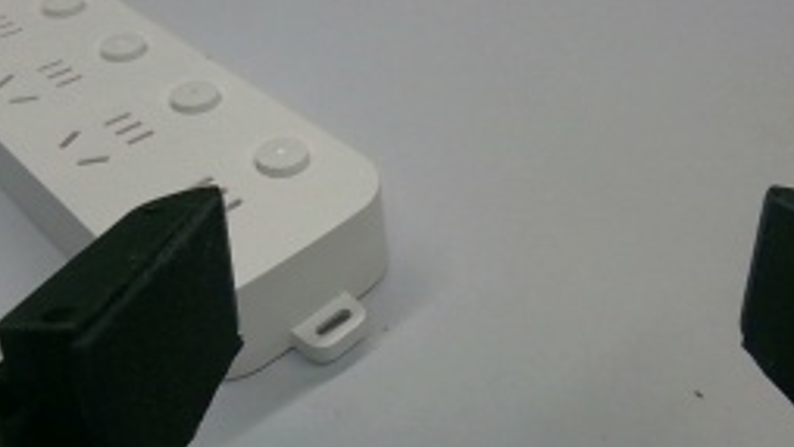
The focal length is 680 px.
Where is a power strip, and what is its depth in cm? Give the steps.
Location: (132, 129)
Edges: (54, 246), (199, 54)
Size in the image = √((199 − 54)² + (246 − 54)²) = 241 px
Real size ≈ 7.5 cm
Distance = focal length × real size / size in the image = 680 × 7.5 / 241 = 21.2 cm
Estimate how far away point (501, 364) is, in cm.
17.9
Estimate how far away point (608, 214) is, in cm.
22.2
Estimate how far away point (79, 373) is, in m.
0.067
